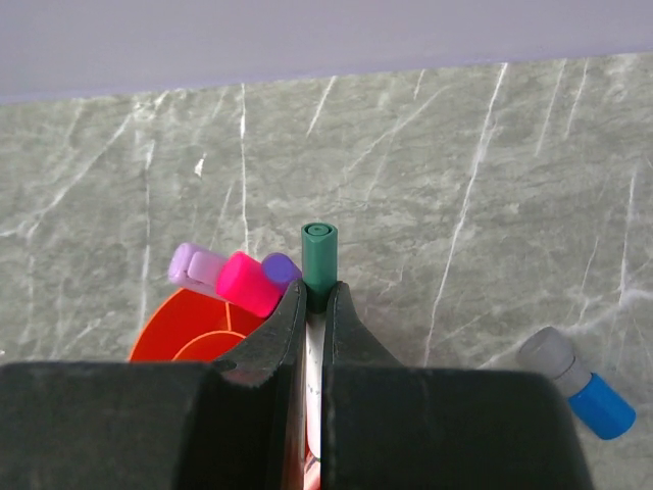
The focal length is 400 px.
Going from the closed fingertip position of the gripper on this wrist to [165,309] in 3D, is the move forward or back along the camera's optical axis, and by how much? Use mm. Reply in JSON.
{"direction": "forward", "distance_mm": 100}

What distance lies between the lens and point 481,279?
299mm

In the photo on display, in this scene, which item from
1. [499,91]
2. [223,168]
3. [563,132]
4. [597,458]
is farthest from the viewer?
[223,168]

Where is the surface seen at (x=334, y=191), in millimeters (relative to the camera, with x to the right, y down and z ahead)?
(0, -44, 343)

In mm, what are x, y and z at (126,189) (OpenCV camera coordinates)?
(-204, -52, 391)

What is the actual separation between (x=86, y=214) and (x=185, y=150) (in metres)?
0.118

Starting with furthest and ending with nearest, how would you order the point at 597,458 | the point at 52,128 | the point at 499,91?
the point at 52,128 > the point at 499,91 > the point at 597,458

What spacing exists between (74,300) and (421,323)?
1.034 feet

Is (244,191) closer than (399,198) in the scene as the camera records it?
No

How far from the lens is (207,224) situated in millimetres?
361

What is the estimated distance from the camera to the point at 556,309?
11.12 inches

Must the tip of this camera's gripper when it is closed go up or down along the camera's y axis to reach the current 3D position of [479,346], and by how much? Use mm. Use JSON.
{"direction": "down", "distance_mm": 56}

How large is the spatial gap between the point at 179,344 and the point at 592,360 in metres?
0.277

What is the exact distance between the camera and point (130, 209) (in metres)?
0.384

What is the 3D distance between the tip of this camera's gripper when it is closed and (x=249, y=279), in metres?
0.073

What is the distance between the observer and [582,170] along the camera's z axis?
0.995 feet

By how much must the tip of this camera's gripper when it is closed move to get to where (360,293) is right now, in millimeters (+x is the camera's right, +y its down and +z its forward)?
(26, 21, 166)

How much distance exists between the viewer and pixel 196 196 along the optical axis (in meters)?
0.371

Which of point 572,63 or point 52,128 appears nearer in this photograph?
point 572,63

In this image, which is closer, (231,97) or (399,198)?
(399,198)

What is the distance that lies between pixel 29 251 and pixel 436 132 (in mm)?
409

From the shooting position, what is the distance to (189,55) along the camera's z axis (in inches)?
14.70

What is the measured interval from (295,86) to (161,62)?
0.133m

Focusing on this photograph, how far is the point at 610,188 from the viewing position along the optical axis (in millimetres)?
296

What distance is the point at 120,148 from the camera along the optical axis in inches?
15.98

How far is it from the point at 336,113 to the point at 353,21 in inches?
2.97

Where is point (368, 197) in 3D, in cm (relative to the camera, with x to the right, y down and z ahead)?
(2.9, -3.8, 33.5)
